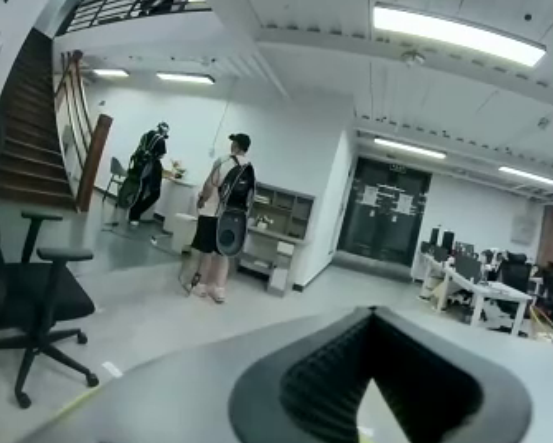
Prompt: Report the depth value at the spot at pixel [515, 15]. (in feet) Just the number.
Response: 2.6

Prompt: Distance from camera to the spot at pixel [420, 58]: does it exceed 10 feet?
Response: Nope

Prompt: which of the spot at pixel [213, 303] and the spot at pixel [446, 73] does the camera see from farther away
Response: spot at pixel [213, 303]

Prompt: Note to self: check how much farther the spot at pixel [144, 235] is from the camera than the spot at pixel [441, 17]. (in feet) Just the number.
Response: 7.1

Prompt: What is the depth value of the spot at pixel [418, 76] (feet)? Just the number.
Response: 6.7

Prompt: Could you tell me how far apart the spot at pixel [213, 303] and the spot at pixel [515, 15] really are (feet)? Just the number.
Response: 11.3

